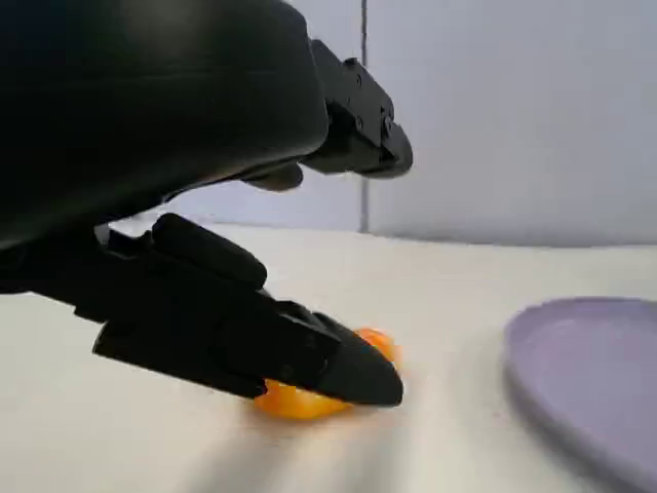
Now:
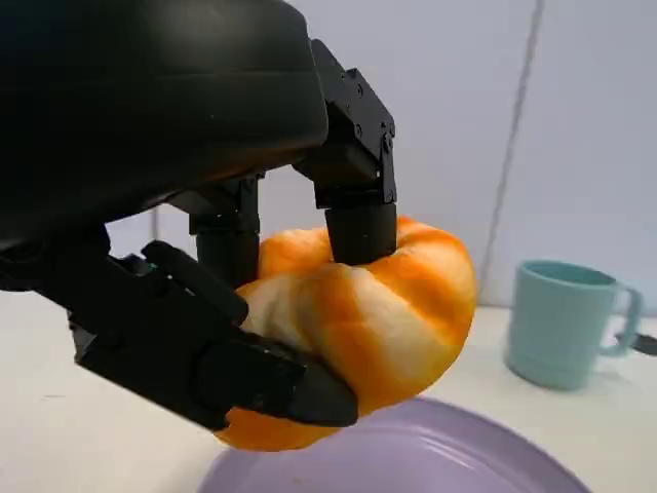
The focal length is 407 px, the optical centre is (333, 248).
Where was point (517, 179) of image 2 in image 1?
out of view
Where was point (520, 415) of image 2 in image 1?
out of view
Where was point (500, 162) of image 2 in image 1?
out of view
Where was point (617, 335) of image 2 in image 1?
out of view
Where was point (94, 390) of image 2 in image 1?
[348, 301]
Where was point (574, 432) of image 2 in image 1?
out of view
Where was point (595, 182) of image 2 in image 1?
out of view
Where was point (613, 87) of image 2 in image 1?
out of view
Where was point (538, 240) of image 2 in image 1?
out of view
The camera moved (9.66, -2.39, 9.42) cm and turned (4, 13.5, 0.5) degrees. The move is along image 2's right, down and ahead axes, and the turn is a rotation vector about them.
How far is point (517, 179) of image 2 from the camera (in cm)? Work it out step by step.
Same point in image 1: out of view, so can't triangulate
Depth by eye ≈ 44.1 cm
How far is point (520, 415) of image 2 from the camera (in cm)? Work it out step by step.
Same point in image 1: out of view, so can't triangulate
Depth by eye ≈ 30.5 cm
